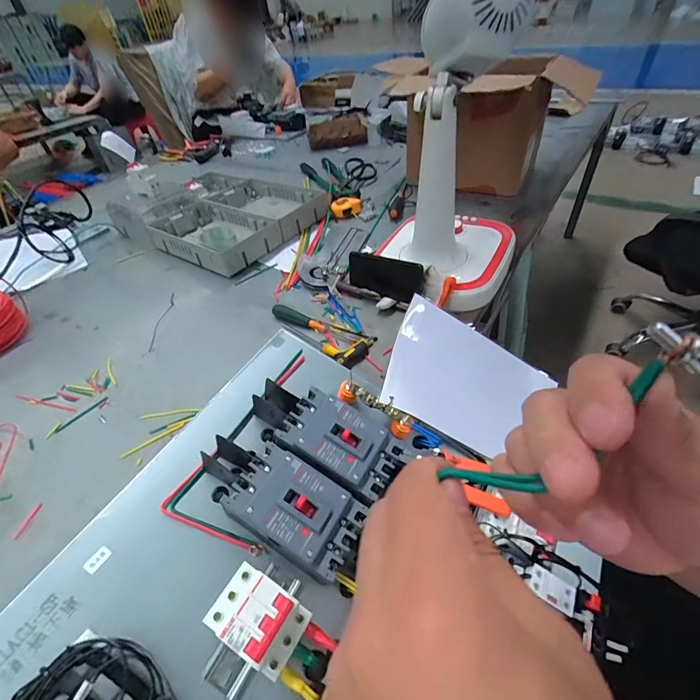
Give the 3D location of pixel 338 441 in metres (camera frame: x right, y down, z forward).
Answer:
(-0.012, 0.099, 0.413)

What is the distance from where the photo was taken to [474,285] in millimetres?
670

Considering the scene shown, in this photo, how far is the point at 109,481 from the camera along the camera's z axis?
20.10 inches

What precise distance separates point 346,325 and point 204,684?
50.2 centimetres

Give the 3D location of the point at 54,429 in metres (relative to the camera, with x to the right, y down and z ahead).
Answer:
(-0.448, 0.121, 0.582)

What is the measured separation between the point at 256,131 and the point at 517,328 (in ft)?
4.34

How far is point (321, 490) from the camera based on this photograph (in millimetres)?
382

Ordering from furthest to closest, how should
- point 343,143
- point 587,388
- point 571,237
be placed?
point 571,237 → point 343,143 → point 587,388

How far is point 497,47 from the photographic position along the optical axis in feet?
1.68

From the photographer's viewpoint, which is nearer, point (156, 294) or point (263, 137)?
point (156, 294)

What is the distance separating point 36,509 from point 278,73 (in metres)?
2.02

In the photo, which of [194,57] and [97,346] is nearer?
[97,346]

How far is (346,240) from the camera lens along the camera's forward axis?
88.6 cm

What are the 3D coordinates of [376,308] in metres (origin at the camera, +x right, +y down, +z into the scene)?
(0.049, -0.076, 0.706)

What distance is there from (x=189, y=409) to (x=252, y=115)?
4.988ft

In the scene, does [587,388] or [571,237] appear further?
[571,237]

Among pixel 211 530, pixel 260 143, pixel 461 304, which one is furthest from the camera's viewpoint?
pixel 260 143

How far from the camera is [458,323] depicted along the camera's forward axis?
0.62m

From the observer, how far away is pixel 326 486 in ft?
1.27

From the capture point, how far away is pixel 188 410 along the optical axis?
0.59m

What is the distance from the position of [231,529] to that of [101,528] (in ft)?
0.41

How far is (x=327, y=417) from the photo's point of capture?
1.412 feet

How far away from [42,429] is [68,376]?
11.2 cm
